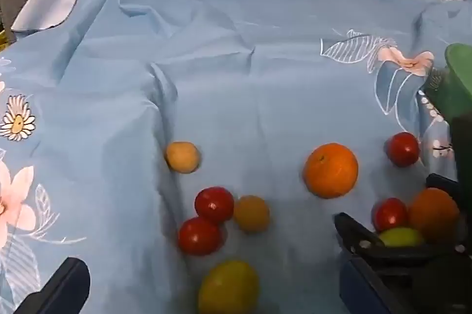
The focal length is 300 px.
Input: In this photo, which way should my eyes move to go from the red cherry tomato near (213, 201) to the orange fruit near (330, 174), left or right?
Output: Right.
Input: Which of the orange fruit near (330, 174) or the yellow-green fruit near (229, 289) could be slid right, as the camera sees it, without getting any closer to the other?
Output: The orange fruit.
